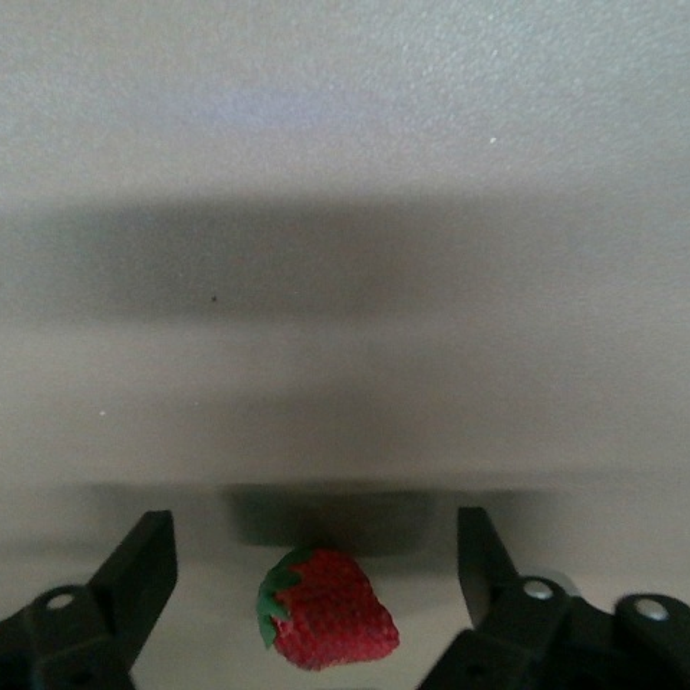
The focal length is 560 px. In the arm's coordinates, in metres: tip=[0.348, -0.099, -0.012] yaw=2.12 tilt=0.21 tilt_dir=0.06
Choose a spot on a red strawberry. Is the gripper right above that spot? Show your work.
Red strawberry: pixel (321, 614)
Spot straight below the gripper: (319, 549)
Offset right in the picture: about 0.003 m
Offset up in the picture: about -0.005 m
Picture right, in the arm's axes = (cos(yaw), sin(yaw)) = (cos(2.12), sin(2.12)) = (-0.522, 0.853)
Picture up, in the arm's axes = (-sin(yaw), cos(yaw)) = (-0.853, -0.522)
Move = offset right * picture right + offset up * picture up = 0.003 * (-0.522, 0.853) + (-0.005) * (-0.853, -0.522) = (0.003, 0.005) m
Goal = tip + move = (0.348, -0.099) + (0.003, 0.005) = (0.351, -0.094) m
Distance to move = sqrt(0.003^2 + 0.005^2) = 0.006 m
Lined up (within 0.02 m)? 0.006 < 0.02, so yes
